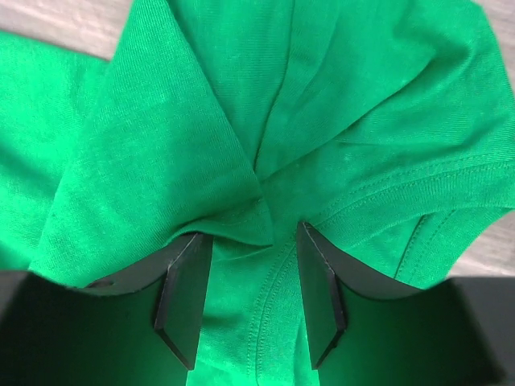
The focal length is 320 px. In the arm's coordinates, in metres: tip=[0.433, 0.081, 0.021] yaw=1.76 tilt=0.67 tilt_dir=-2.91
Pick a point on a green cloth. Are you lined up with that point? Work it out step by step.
Green cloth: at (238, 120)
Spot straight below the gripper: (252, 230)
Offset right in the image ≈ -0.006 m
Offset up in the image ≈ 0.050 m
Image right, in the arm's axes = (cos(yaw), sin(yaw)) = (cos(1.76), sin(1.76)) = (-0.188, 0.982)
Image up, in the arm's axes = (-sin(yaw), cos(yaw)) = (-0.982, -0.188)
Move = offset right · image right + offset up · image up = -0.006 · (-0.188, 0.982) + 0.050 · (-0.982, -0.188) = (-0.048, -0.015) m
Goal = tip + move = (0.433, 0.081) + (-0.048, -0.015) = (0.385, 0.066) m
Distance to move = √((-0.048)² + (-0.015)²) = 0.050 m
Lined up (within 0.02 m)? 0.050 ≥ 0.02, so no
